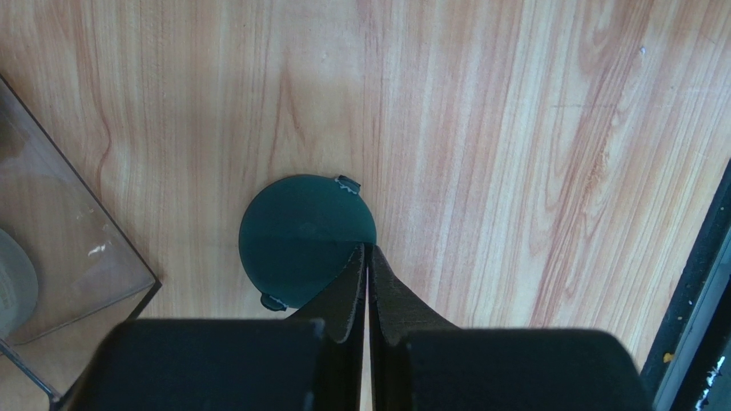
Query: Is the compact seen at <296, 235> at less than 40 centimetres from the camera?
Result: Yes.
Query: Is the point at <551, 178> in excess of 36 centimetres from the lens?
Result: No.
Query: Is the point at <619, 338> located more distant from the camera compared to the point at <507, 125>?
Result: Yes.
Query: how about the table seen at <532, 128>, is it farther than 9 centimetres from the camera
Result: Yes.
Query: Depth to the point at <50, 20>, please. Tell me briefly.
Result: The point at <50, 20> sits 11.9 centimetres from the camera.
